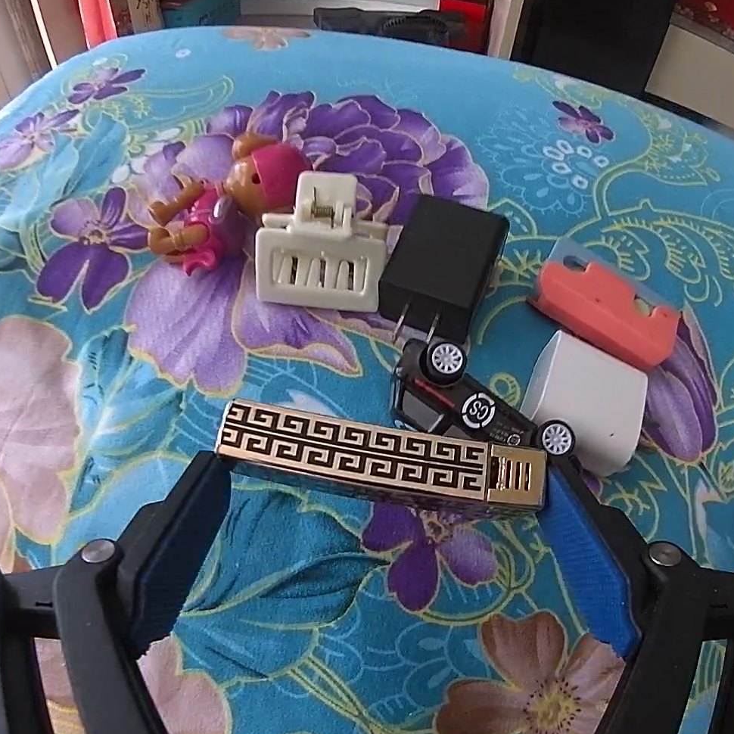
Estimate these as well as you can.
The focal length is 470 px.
Where along the depth axis is the small doll @ <218, 206>, counting from the camera? Measure in centimetres. Leave out the unit. Answer: 18.4
Judging by the image, how wide do you think the cream hair clip @ <320, 252> is? Measure in centimetres. Leave out the unit. Answer: 5.0
closer to camera: the cream hair clip @ <320, 252> or the black toy car @ <471, 407>? Answer: black toy car
closer to camera: the black plug adapter @ <441, 263> or the white plug adapter @ <585, 411>? Answer: white plug adapter
Camera-to-coral case @ <604, 312> range? Measure in centimetres. Leave out the unit. Answer: 17.9
